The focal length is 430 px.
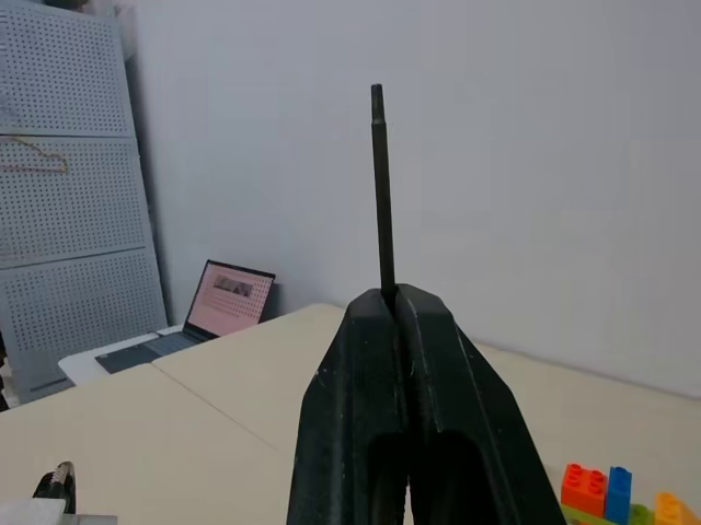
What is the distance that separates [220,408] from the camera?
554mm

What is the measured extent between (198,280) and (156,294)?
220 millimetres

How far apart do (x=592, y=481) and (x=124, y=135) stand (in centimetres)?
130.7

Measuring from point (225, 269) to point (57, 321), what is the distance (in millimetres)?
509

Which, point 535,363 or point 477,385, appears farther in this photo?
point 535,363

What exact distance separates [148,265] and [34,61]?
59.0cm

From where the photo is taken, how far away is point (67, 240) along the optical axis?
3.767 feet

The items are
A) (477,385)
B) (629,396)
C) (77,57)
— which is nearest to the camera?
(477,385)

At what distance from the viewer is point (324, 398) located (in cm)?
6.5

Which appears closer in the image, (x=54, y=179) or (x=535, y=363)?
(x=535, y=363)

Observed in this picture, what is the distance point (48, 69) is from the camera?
1058mm

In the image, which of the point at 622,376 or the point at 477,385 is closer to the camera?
the point at 477,385

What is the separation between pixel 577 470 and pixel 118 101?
132.2 cm

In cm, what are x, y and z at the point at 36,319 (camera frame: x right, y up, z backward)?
(-81.1, -14.5, -112.4)

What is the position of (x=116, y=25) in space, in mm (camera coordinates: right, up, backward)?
(-616, 650, -1149)

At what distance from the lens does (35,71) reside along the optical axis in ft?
3.410

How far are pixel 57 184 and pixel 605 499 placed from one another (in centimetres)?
129.2

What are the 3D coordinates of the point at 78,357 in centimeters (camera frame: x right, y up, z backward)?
(-63.6, -22.1, -102.2)

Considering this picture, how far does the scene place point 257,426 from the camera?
51.1 centimetres

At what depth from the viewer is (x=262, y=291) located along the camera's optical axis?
3.195 feet

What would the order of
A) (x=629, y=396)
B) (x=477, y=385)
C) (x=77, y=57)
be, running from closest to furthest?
(x=477, y=385)
(x=629, y=396)
(x=77, y=57)

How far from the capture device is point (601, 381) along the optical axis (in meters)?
0.569

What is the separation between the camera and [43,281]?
1.124m
